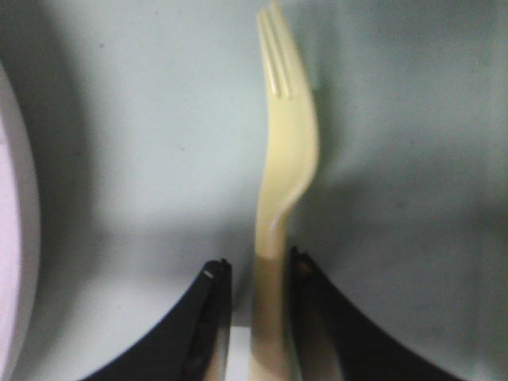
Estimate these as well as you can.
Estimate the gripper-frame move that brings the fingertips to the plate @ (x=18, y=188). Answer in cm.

Left: 7.2 cm, up: 2.8 cm, forward: 1.0 cm

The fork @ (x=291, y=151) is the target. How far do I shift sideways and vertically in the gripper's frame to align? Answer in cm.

Right: 0.9 cm, up: 3.8 cm

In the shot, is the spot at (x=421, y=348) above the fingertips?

No

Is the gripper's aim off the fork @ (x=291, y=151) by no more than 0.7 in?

No

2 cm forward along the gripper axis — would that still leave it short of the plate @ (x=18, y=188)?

No

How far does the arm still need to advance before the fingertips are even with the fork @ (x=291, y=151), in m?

0.014 m

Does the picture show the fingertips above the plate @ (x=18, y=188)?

No

